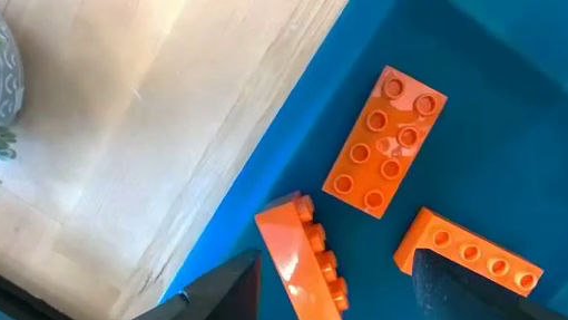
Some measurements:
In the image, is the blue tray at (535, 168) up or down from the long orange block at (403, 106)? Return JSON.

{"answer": "down"}

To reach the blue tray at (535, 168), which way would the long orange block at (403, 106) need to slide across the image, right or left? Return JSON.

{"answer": "right"}

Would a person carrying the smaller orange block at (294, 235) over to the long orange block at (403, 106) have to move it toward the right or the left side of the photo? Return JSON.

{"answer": "right"}

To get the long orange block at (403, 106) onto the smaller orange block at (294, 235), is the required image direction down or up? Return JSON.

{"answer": "down"}

